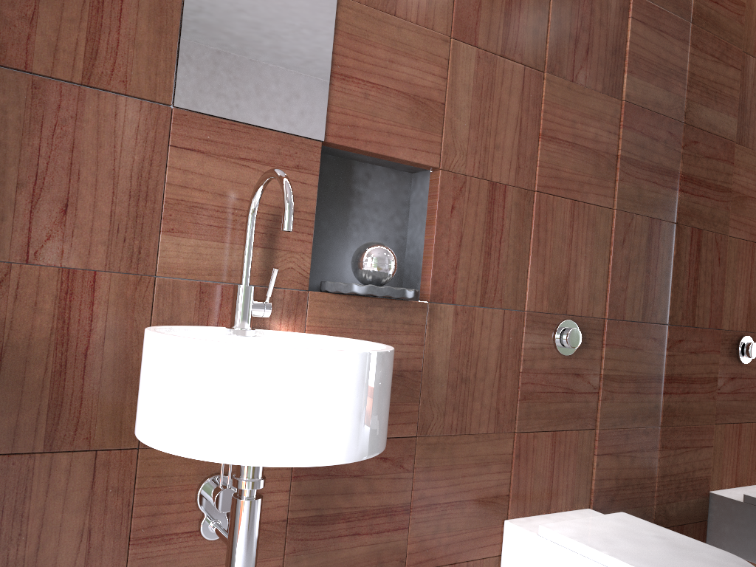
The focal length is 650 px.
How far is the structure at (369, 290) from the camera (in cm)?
146.4
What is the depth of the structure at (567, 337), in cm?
178.3
